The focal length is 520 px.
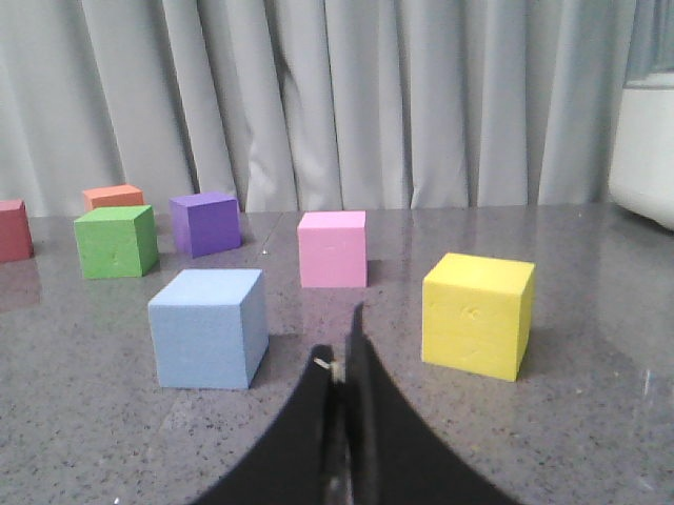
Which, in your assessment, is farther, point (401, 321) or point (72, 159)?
point (72, 159)

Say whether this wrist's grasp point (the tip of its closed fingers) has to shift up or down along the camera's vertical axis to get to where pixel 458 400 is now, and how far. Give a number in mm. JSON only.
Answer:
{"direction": "down", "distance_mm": 64}

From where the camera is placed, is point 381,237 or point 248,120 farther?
point 248,120

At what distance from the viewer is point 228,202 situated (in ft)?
1.970

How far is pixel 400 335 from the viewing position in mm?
396

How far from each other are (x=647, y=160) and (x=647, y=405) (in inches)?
15.68

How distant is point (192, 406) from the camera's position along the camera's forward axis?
1.042ft

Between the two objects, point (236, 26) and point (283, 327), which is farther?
point (236, 26)

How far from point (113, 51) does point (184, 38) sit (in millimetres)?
101

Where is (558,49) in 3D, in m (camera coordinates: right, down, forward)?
(0.302, -0.256, 0.704)

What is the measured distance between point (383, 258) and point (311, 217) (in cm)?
10.4

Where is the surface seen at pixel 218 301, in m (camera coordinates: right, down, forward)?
(-0.071, 0.038, 0.320)

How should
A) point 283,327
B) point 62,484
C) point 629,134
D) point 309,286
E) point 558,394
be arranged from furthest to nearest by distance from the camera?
1. point 629,134
2. point 309,286
3. point 283,327
4. point 558,394
5. point 62,484

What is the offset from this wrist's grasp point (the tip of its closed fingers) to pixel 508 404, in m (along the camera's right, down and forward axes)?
(0.100, 0.065, 0.191)

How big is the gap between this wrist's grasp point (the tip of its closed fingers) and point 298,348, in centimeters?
27.0

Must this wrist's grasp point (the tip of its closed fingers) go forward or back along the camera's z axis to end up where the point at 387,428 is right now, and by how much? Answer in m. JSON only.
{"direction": "back", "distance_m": 0.038}

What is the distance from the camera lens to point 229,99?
0.770 m

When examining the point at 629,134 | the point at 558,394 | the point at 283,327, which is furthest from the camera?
the point at 629,134

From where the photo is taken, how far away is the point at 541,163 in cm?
76.4

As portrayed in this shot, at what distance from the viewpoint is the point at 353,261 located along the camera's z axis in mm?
482

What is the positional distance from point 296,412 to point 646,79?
69.6 centimetres

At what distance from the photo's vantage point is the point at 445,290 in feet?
1.095

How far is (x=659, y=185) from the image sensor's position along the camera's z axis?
0.589 metres

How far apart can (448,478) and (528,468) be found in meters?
0.223

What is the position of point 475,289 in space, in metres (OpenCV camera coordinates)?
(0.088, 0.031, 0.325)

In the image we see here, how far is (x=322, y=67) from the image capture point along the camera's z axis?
2.394 feet

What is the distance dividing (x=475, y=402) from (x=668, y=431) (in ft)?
0.326
